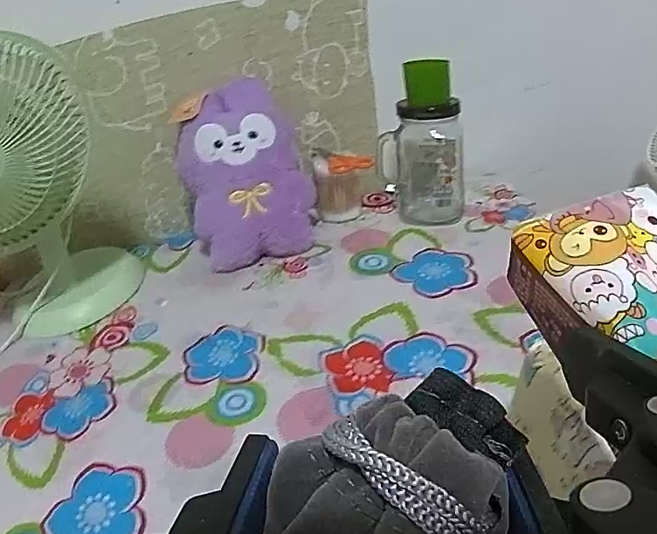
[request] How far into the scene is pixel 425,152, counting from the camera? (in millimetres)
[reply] 590 mm
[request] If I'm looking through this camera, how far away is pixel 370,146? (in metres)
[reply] 0.726 m
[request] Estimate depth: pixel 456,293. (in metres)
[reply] 0.496 m
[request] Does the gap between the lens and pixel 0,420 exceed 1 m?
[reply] no
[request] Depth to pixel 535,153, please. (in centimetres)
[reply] 77.7 cm
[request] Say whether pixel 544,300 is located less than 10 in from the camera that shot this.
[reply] yes
